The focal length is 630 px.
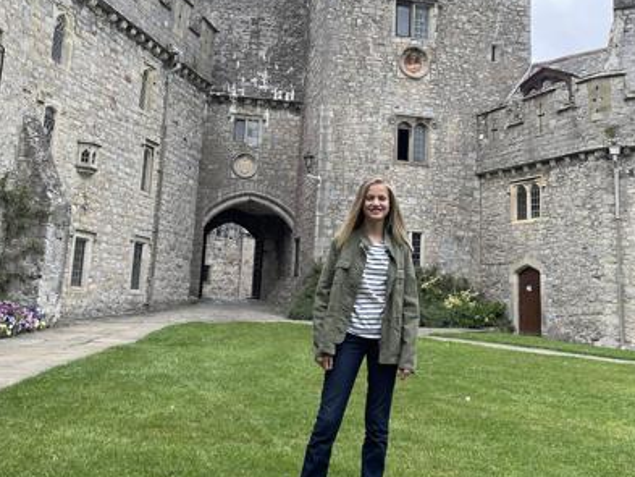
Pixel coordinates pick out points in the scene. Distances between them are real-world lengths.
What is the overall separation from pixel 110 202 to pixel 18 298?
478cm

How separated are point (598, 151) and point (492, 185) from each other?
4.01 m

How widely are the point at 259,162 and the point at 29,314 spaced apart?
36.2 feet

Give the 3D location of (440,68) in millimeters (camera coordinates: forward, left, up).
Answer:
(21030, -4159, 5734)

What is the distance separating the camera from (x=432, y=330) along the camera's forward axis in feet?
56.8

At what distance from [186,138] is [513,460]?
728 inches

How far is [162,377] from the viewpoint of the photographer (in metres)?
7.83

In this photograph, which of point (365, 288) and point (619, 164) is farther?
point (619, 164)

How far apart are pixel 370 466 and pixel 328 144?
1739 cm

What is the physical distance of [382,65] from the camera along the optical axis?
68.0 ft

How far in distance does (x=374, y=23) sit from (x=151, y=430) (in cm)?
1807

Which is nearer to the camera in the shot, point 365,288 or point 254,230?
point 365,288

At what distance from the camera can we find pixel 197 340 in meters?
11.9

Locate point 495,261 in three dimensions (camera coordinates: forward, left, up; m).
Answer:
(19.76, -5.69, -0.72)

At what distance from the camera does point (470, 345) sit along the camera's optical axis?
13309mm

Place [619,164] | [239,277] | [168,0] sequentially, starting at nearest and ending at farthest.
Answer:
[619,164]
[168,0]
[239,277]

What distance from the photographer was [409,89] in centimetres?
2079

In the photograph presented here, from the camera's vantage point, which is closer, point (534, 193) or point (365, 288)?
point (365, 288)

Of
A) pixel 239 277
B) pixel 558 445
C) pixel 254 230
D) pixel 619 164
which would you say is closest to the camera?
pixel 558 445

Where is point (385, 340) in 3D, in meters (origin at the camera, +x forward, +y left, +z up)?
(3.52, -0.38, -0.57)

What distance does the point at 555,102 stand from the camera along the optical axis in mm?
18029

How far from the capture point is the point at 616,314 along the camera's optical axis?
1615 cm

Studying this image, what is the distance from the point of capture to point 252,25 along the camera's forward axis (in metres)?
23.6
